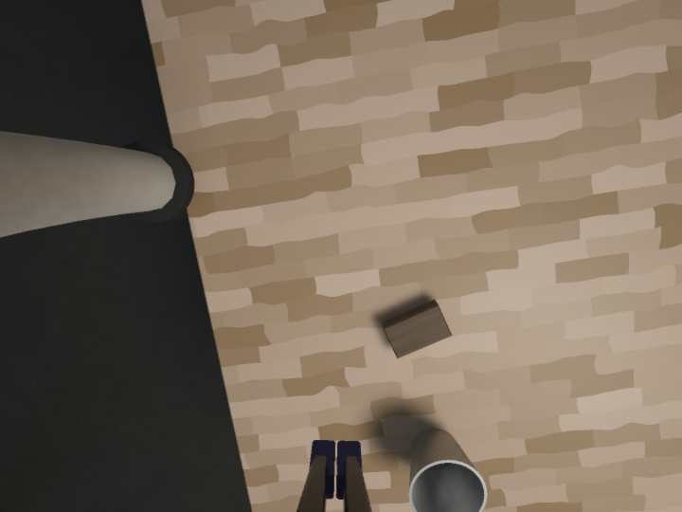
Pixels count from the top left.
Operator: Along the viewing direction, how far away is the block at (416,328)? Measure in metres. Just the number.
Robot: 0.444
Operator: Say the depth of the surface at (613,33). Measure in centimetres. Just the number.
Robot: 40.9
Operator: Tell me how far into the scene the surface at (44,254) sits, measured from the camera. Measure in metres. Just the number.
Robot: 1.211
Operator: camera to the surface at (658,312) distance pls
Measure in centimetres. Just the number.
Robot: 45.3
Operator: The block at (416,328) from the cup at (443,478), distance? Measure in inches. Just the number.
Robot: 7.6
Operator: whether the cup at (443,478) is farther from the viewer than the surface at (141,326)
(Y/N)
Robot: N.
